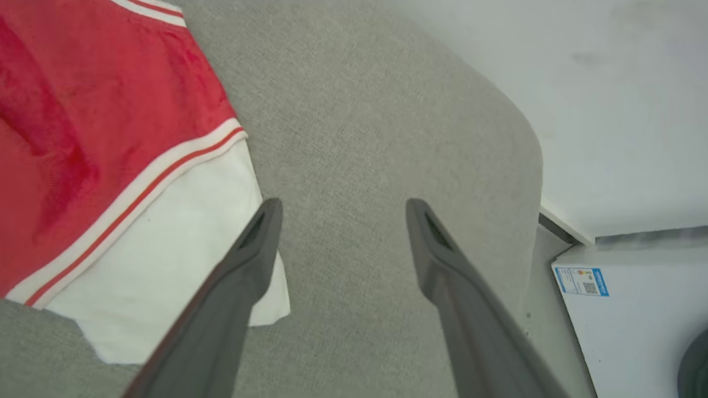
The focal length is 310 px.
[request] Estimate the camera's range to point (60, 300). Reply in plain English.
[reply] That's 16.4 centimeters.
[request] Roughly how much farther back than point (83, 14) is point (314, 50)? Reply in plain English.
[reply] Around 7.7 centimeters deeper.
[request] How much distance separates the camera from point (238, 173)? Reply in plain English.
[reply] The camera is 21.0 centimeters from point (238, 173).
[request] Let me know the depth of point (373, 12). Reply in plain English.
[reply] Maybe 31.8 centimeters.
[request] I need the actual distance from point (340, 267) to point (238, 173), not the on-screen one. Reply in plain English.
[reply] The distance is about 10.2 centimeters.
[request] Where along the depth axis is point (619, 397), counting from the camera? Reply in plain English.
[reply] Close to 82.5 centimeters.
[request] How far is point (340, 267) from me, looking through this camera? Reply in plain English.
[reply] It's 24.0 centimeters away.
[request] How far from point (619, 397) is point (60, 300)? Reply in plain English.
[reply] Straight line: 117.7 centimeters.
